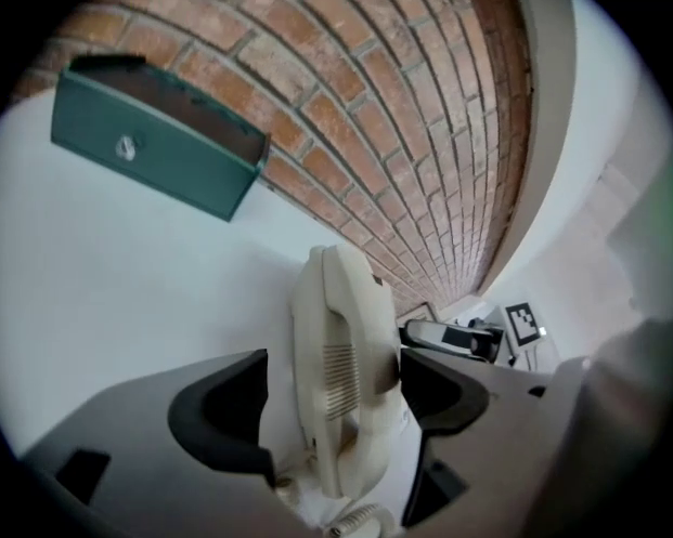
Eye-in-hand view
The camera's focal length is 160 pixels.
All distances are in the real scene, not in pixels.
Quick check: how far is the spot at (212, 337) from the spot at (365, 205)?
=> 379 mm
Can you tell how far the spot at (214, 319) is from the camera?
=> 117 mm
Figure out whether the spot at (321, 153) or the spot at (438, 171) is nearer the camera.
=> the spot at (321, 153)
